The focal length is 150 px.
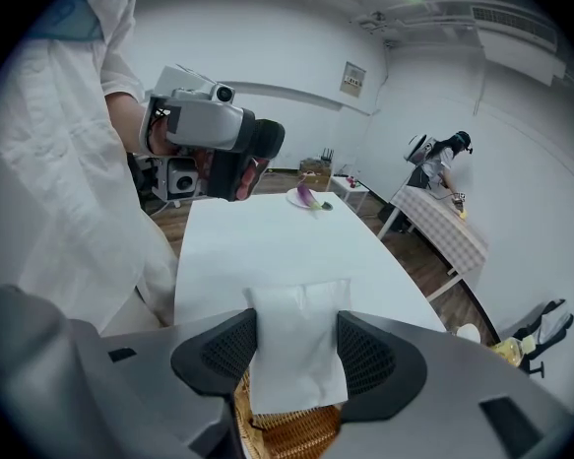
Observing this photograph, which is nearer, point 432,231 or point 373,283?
point 373,283

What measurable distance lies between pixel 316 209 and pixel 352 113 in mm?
2793

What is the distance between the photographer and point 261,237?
15.98 inches

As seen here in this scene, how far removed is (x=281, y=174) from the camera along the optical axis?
105.01 inches

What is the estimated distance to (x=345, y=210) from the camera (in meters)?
0.57

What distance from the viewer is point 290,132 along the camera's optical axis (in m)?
2.27

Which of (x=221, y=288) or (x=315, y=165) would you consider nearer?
(x=221, y=288)

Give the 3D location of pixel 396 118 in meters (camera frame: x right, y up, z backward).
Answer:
(1.788, 1.897, -1.812)

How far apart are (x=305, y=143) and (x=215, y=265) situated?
2.72 metres

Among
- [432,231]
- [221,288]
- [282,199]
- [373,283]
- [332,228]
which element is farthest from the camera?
[432,231]

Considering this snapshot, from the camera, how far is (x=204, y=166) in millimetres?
153

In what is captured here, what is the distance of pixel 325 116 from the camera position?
216.6cm

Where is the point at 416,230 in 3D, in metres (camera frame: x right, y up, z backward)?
(2.146, 0.003, -1.964)

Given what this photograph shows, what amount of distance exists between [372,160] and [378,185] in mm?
514

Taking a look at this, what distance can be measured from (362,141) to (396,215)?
204.0 cm

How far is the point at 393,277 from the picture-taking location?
34.7cm

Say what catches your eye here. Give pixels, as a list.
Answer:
- wicker box [290,442]
- soft white tissue pack [293,324]

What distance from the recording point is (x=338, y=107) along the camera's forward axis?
2.08 meters
